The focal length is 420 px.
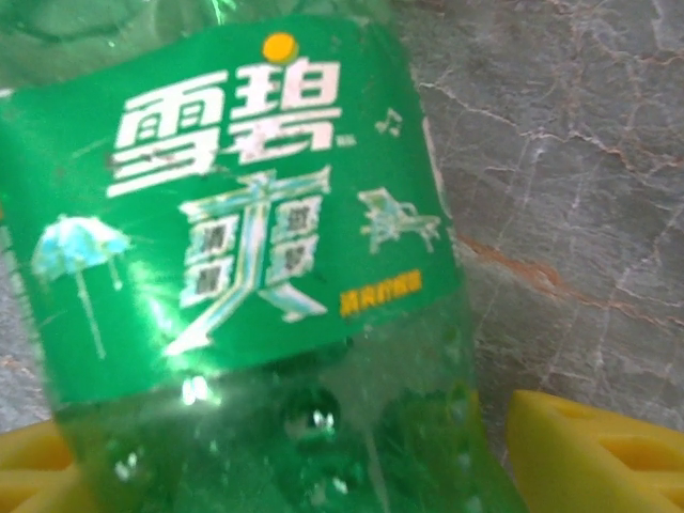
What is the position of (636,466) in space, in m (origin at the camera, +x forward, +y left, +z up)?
(0.072, -0.050, -0.037)

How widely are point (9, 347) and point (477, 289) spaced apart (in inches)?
4.57

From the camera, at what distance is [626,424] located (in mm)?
73

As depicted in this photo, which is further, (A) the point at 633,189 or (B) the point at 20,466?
(A) the point at 633,189

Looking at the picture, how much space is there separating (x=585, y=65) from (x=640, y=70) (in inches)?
0.46

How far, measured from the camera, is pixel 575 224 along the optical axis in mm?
93

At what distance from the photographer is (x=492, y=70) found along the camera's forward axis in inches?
3.59

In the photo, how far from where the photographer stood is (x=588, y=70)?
0.295ft

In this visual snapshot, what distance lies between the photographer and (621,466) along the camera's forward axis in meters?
0.061

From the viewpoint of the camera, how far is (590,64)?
9.0 centimetres

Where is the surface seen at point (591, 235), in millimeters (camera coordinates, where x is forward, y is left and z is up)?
(93, -55, 4)

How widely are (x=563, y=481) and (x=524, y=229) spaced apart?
50mm

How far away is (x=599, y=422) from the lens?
0.074m

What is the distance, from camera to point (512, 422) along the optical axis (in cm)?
8.8

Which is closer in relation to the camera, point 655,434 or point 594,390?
point 655,434

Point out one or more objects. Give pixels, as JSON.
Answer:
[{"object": "green Sprite bottle", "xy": [257, 267]}]

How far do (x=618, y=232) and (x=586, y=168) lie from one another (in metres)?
0.016
